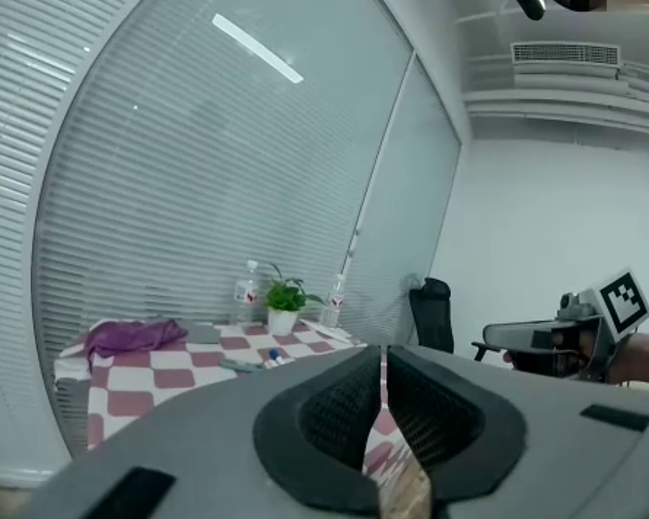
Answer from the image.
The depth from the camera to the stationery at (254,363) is 0.57 metres.
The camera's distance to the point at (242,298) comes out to 0.68 metres.
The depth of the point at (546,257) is 1.20 metres.
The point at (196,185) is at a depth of 0.61 metres.
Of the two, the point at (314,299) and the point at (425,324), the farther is the point at (425,324).
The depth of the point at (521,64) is 0.89 metres.
